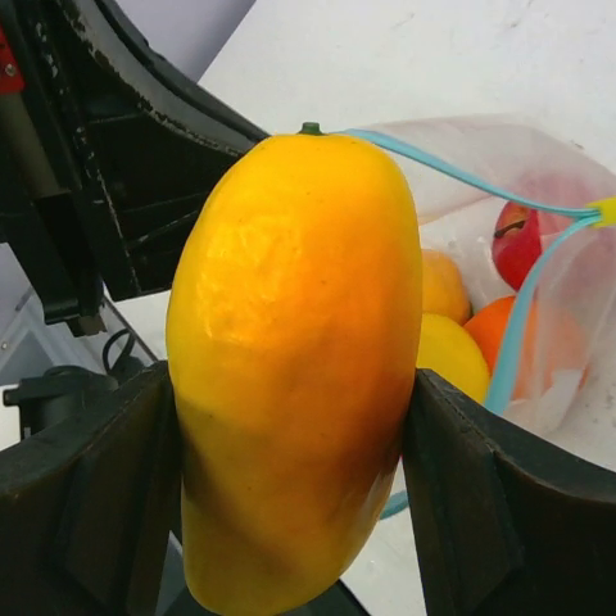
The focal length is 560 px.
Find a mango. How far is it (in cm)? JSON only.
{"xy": [297, 359], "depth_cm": 10.7}
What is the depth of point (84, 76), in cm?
13.3
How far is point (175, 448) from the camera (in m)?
0.135
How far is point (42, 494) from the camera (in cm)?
6.9
